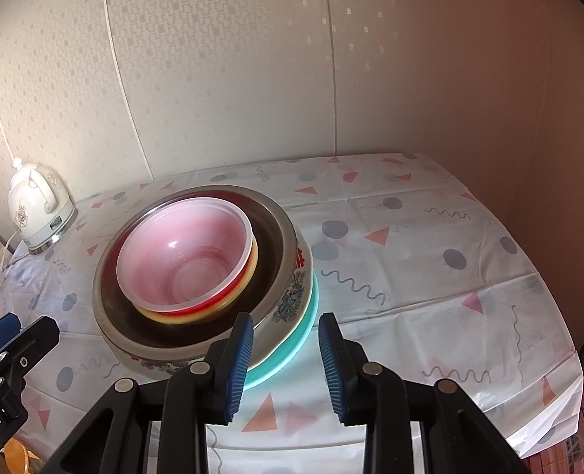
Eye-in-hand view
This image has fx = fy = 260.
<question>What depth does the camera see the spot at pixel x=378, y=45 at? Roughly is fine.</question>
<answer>0.37 m, roughly.</answer>
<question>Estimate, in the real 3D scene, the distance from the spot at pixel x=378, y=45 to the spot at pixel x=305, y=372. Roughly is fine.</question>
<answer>Best guess: 0.54 m.</answer>
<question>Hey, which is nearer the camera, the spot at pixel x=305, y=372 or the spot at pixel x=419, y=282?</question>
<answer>That's the spot at pixel x=305, y=372.</answer>
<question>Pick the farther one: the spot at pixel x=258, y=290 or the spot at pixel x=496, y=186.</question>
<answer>The spot at pixel x=496, y=186 is farther.</answer>
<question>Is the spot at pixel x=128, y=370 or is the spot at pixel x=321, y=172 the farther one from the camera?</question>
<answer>That would be the spot at pixel x=321, y=172.</answer>
